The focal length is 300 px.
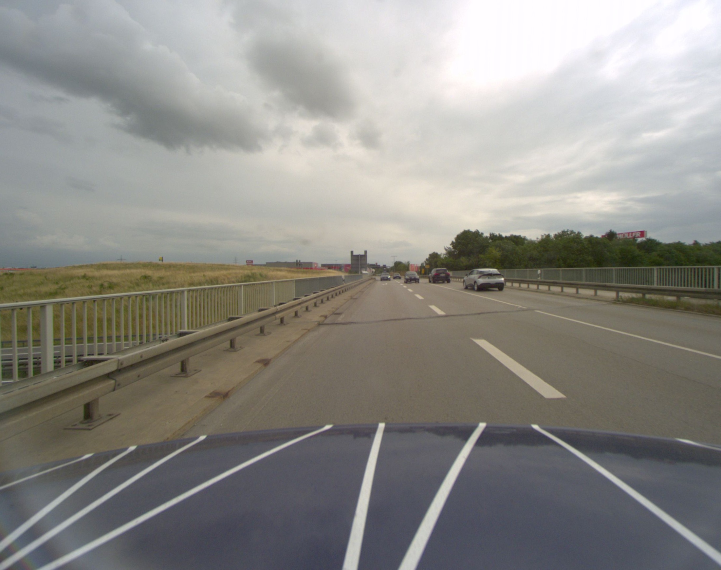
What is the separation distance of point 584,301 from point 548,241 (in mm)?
63919

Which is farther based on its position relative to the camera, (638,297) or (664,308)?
(638,297)

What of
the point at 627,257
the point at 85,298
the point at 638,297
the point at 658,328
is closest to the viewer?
the point at 658,328

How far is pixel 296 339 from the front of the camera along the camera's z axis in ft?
23.9

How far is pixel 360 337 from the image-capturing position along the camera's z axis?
24.8 ft

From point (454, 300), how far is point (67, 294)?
69920 mm

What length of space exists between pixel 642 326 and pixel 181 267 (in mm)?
87923

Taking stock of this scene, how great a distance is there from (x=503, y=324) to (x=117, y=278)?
77.1 m

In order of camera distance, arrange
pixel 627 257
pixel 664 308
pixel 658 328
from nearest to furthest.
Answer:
pixel 658 328 < pixel 664 308 < pixel 627 257

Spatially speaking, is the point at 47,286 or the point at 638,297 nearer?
the point at 638,297

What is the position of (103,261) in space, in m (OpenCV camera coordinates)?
(-68.21, -6.31, 85.39)

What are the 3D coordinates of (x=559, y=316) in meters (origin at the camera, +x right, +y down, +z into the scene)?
(6.37, 1.02, 9.09)

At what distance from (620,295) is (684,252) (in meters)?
86.9

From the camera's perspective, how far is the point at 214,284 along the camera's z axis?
209ft

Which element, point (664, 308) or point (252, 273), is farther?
point (252, 273)

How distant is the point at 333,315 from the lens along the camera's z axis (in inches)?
441

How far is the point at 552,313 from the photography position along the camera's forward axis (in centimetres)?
971

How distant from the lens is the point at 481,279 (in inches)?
715

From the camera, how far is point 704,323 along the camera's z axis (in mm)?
7272

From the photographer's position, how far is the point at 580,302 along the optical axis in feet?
39.4

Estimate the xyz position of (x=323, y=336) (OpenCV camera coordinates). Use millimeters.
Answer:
(-910, 1328, 7849)

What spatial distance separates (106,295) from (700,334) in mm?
73454

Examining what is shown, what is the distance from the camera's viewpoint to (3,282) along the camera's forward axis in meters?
64.0
